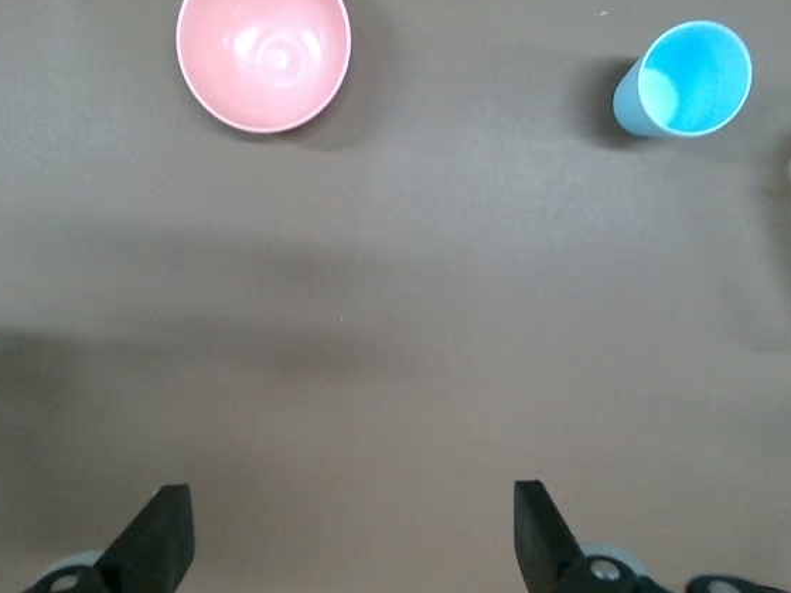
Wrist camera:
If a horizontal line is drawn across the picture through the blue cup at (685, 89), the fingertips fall below it.
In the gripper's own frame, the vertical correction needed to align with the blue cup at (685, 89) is 19 cm up.
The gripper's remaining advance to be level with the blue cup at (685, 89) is 29 cm.
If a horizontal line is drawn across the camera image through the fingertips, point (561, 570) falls below it.
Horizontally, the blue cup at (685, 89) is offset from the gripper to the right.
